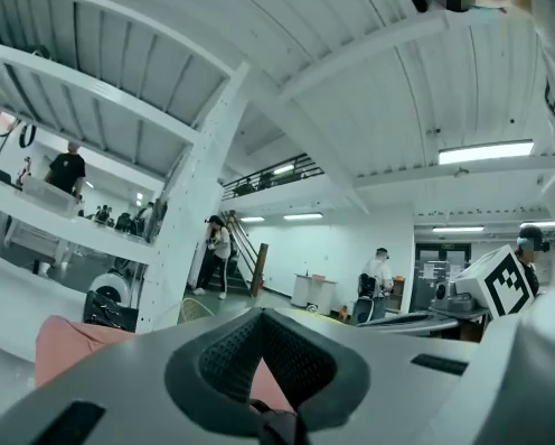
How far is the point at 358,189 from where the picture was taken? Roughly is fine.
Around 3.0 m.
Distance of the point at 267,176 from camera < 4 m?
No
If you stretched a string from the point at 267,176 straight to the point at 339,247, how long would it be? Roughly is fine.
About 3.1 m apart.
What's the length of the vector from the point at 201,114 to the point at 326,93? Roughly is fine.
About 1.4 m apart.
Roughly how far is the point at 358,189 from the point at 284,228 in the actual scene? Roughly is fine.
That's roughly 2.8 m.
